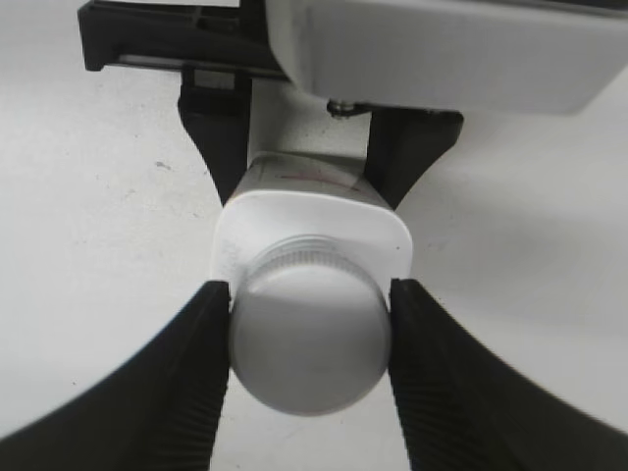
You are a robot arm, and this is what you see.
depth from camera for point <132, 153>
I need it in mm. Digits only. 228
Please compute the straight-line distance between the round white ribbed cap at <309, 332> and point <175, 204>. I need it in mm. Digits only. 144
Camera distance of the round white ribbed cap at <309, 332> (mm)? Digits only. 110
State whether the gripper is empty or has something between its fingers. The gripper has something between its fingers.
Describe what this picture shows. A white object with a round, ribbed cap-like top sits between the dark fingers of a gripper, above a plain pale surface.
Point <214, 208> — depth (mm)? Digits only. 233
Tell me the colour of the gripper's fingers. The gripper's fingers are black.
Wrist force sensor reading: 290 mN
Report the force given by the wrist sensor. 290 mN
